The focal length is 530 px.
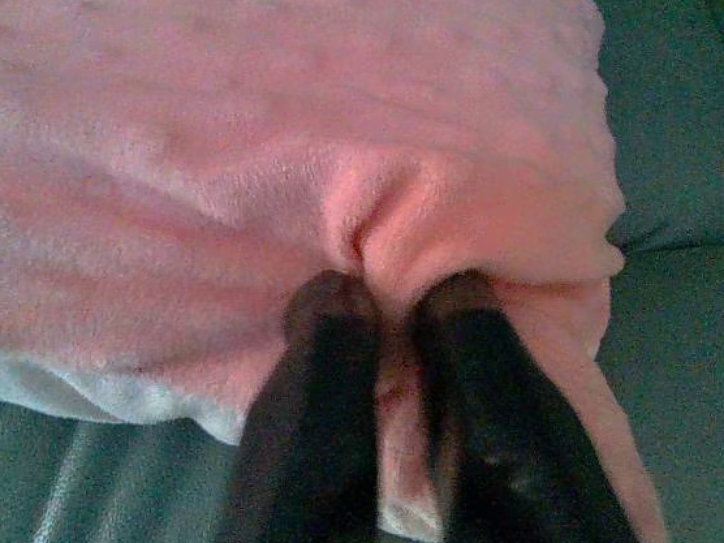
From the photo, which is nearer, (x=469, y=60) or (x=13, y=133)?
(x=13, y=133)

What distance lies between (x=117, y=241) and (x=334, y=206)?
0.130 ft

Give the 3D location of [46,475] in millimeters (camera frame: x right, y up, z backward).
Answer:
(-77, -50, -127)

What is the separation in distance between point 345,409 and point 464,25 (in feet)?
0.432

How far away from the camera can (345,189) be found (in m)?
0.092

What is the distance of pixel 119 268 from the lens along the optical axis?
0.305ft

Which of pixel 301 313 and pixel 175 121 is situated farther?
pixel 175 121

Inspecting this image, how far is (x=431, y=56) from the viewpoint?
138 millimetres

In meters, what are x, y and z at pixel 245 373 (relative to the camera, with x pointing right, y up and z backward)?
(-0.022, -0.019, -0.099)

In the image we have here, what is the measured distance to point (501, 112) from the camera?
0.419 feet

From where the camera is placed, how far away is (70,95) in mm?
103

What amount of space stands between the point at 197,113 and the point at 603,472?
93 mm

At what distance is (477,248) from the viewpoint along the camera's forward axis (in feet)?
0.288

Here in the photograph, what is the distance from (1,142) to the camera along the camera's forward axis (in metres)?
0.096

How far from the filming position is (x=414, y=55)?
0.136 m

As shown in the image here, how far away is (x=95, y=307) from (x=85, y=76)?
5.2 cm

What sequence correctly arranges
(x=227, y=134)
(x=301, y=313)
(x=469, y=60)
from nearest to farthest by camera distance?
1. (x=301, y=313)
2. (x=227, y=134)
3. (x=469, y=60)

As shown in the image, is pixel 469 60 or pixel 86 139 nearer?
pixel 86 139

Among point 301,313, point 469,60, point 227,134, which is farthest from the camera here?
point 469,60

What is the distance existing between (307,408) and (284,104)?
0.226 feet

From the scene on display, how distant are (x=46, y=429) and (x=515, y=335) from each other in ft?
0.380

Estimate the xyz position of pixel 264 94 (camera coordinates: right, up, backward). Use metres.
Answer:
(-0.021, 0.038, -0.111)

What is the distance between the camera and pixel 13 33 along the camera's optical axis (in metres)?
0.117
